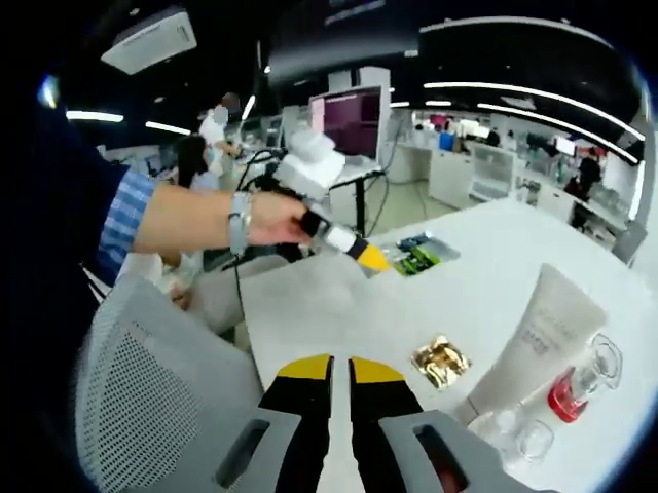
> Quick one: depth of the spot at (257,295)?
about 37 cm
> depth of the spot at (500,125)
about 317 cm
> How far is the spot at (487,142) from me, looking through this camera?
about 353 cm
> Which of the spot at (429,205) and the spot at (342,410) is at the front, depth-wise?
the spot at (342,410)
> How far is the spot at (238,223) from where the picture was taken?
about 22 cm
> Checking: how far is the spot at (257,295) from the spot at (429,205)?
about 280 cm
